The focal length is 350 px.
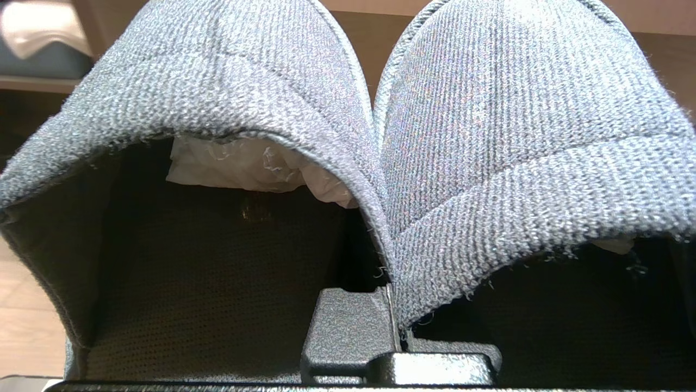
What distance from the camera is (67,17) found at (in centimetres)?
69.3

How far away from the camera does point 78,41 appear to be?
0.709 m

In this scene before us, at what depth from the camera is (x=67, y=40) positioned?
70.3cm

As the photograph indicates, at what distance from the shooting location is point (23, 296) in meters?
0.803

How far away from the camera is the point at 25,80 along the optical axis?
71.9cm

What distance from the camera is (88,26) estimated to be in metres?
0.642

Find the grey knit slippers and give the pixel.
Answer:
[489, 136]

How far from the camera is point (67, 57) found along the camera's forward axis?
0.719 meters
